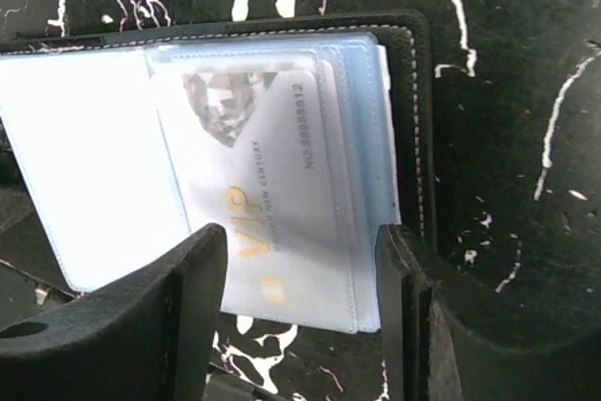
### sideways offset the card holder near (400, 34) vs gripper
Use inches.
1.1 inches to the right

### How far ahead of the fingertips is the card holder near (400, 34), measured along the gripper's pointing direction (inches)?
1.3 inches

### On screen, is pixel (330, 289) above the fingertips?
no

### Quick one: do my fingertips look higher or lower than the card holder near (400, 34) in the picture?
lower

